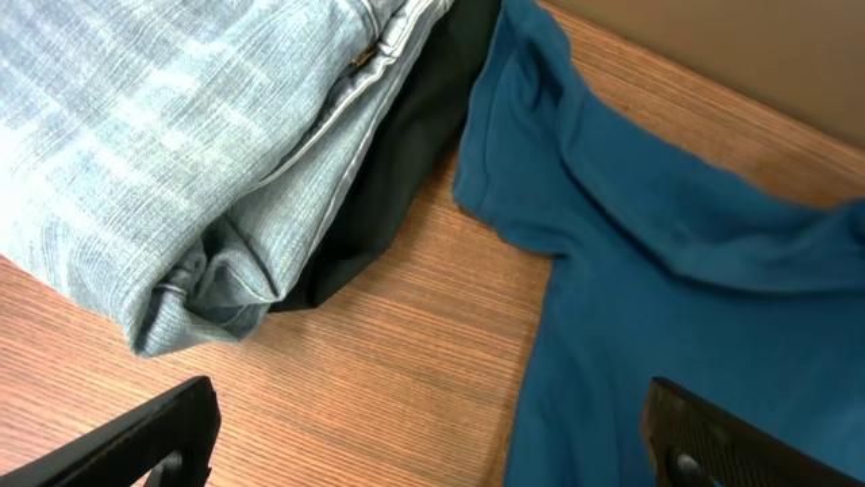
Give the two-axis move, ignoring depth, that centers the gripper on the black garment located at column 419, row 129. Answer in inches. Leave out the unit. Count right and down as positive.
[-0.3, -0.8]
State whether the blue cloth located at column 707, row 284 appears left or right of the gripper.
right
Along the line the hand is pointing, how far ahead of the fingertips does the blue cloth located at column 707, row 284 lie? Answer in inches. Leave out the unit.
7.2
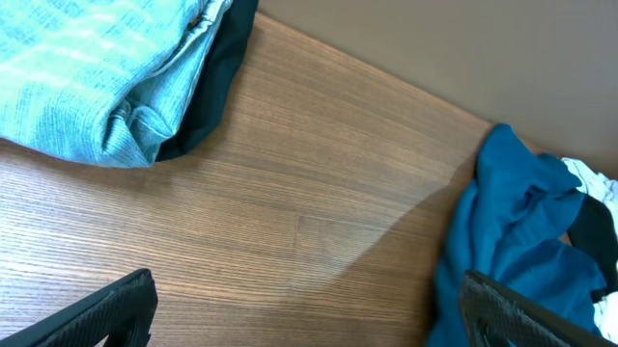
Give the two-axis move, ignoring depth, that centers the gripper on the pale blue ribbed garment located at column 101, row 58. Answer in inches. Leave out the unit. Use signs: + is right and down.
[-5.8, -1.9]
State whether the black garment located at column 226, row 53 appears left or right of the gripper.
left
Along the line the hand is pointing, how far ahead of the fingertips does the black garment located at column 226, row 53 lie? Answer in inches. Leave out the unit.
11.5
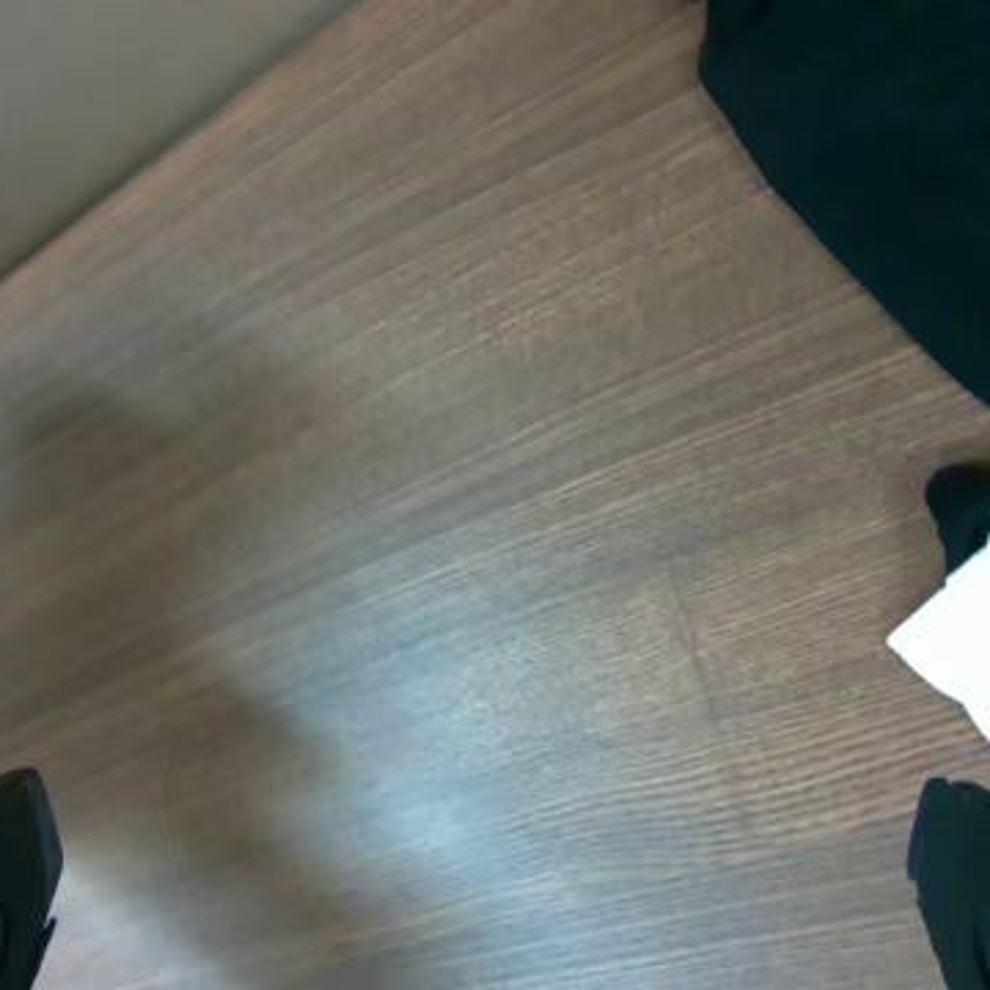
Give the two-axis move, ignoring depth, that centers the gripper on the black garment located at column 972, row 127. Answer in inches. Leave out the unit. Use signs: + is right and down.
[5.7, -2.4]
Along the line the hand is pointing, how far ahead of the fingertips does the black garment located at column 972, row 127 lie? Answer in inches. Leave out the unit.
8.9
